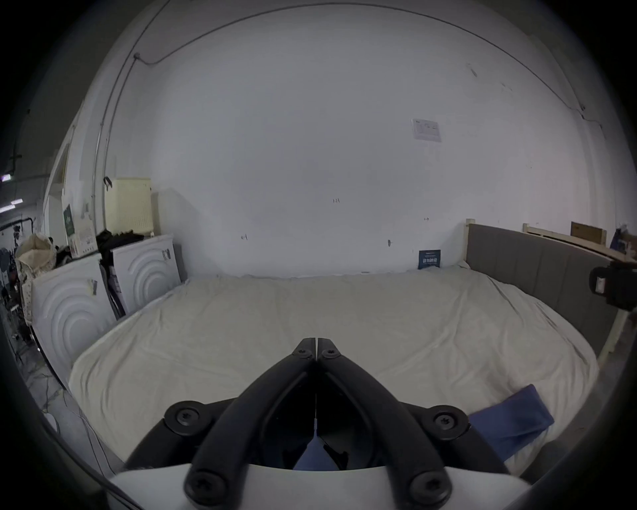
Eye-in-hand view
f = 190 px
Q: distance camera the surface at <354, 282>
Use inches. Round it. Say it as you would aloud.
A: forty inches
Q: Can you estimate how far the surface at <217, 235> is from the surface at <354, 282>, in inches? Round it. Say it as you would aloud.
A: forty inches
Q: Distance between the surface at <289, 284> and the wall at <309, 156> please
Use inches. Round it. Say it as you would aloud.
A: thirty-one inches
